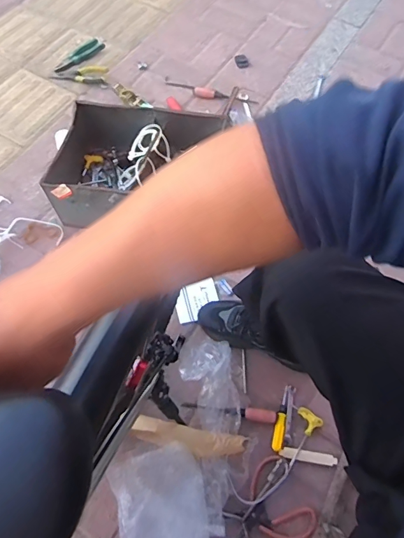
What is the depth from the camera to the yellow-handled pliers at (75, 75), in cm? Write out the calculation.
Edges: (50, 77), (104, 78)
Physical size parallel to the image plane: about 17.7 cm
Apparent size = sqrt((104 - 50)^2 + (78 - 77)^2) = 54 px
Focal length: about 410 px
Depth = focal length * physical size / apparent size = 410 * 17.7 / 54 = 134.4 cm
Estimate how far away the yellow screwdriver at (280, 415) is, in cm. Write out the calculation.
Edges: (286, 386), (275, 452)
Physical size parallel to the image plane: about 14.7 cm
Apparent size = sqrt((286 - 275)^2 + (452 - 386)^2) = 67 px
Depth = focal length * physical size / apparent size = 410 * 14.7 / 67 = 90.0 cm
